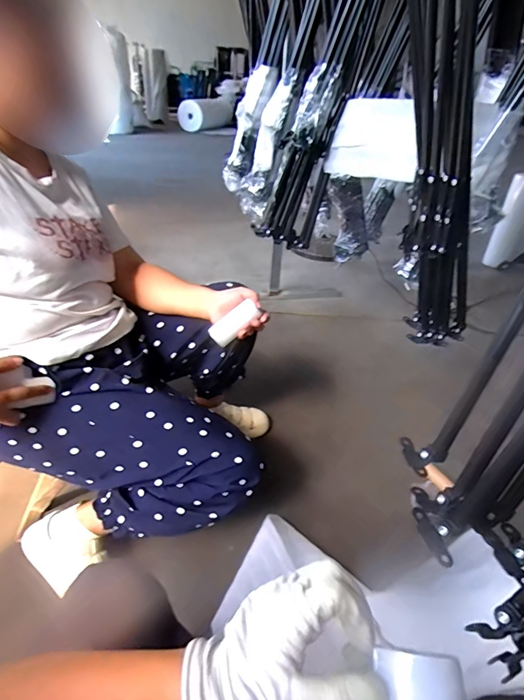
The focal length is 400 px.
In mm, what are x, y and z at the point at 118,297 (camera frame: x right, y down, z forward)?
(-296, -109, 831)

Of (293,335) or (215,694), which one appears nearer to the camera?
(215,694)

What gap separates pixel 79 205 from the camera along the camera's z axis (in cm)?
74.2

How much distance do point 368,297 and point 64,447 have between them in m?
1.71

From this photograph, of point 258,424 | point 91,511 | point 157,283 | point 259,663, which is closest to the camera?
point 259,663

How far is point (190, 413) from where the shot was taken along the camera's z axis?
75.8cm

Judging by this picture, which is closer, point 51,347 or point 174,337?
point 51,347

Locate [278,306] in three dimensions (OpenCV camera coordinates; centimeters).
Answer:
(7.6, -19.6, 183.9)

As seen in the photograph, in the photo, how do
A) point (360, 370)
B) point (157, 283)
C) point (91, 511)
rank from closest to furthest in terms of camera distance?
point (91, 511), point (157, 283), point (360, 370)

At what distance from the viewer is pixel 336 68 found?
55.8 centimetres

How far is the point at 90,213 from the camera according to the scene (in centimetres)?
78.3

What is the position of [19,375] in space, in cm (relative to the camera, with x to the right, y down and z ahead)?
(-38.5, 4.1, 64.2)

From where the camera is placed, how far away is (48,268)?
0.64 m

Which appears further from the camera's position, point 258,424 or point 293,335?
point 293,335

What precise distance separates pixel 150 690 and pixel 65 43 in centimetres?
150.6

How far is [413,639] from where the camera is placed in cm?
77.2

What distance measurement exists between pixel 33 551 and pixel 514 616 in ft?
2.71

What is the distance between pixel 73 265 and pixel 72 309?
0.07 metres

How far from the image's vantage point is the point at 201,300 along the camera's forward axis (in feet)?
2.75

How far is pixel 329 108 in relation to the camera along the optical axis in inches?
23.12

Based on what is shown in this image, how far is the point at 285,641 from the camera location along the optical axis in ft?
0.83

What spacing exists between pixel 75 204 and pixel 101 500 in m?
0.55

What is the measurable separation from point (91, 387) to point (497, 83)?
910mm
